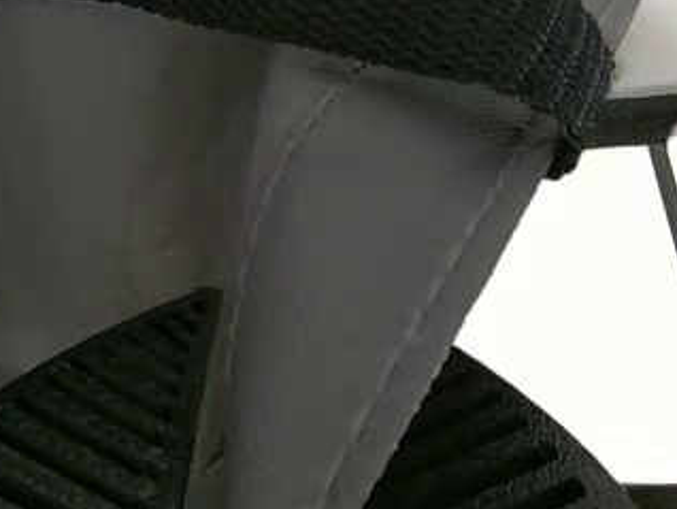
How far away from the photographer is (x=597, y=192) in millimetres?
488

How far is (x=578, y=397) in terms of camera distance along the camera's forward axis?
464 mm

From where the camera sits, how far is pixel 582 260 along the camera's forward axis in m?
0.48

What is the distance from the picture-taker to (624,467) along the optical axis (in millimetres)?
477

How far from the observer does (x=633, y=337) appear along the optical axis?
0.49 meters

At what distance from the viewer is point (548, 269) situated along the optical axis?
464mm

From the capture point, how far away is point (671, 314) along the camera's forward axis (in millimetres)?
508
